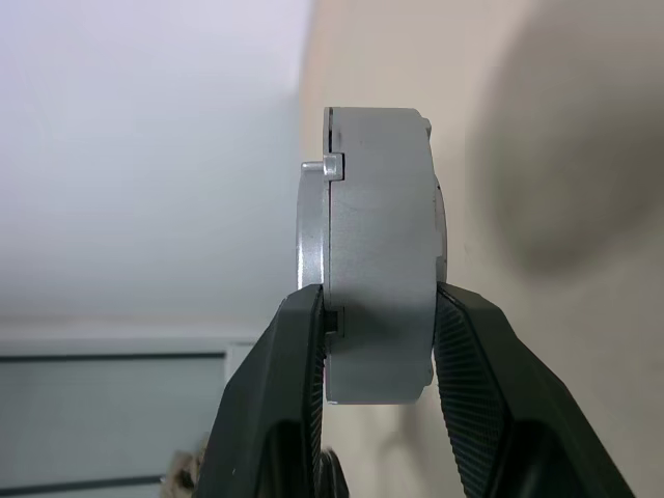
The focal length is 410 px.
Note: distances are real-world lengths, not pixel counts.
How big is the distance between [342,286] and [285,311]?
1.7cm

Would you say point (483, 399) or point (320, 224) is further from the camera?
point (320, 224)

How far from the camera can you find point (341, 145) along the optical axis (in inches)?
3.89

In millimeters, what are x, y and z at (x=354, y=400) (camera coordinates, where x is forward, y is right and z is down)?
(101, 7, 38)

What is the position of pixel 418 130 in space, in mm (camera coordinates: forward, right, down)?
(102, 23, -30)

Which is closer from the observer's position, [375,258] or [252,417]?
[252,417]

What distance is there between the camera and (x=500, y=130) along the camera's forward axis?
175mm

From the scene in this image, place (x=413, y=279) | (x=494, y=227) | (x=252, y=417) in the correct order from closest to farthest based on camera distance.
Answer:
(x=252, y=417) → (x=413, y=279) → (x=494, y=227)

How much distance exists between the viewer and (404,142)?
0.100 metres

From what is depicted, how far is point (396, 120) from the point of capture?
0.104 metres

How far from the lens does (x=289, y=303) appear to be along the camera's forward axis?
0.081 m

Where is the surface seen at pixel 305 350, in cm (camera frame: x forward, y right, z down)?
(7.0, -0.4, 1.7)

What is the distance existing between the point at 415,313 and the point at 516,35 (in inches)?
5.45

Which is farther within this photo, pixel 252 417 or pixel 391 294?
pixel 391 294

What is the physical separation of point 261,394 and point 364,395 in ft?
0.142

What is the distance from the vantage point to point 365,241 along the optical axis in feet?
0.297

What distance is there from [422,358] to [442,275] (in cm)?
1.9

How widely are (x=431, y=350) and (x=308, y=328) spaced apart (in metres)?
0.033

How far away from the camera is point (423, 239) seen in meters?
0.090

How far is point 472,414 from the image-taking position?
0.071 m

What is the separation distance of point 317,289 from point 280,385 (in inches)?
1.13

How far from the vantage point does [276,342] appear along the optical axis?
0.236 feet

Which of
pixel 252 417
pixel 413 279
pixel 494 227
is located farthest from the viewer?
pixel 494 227
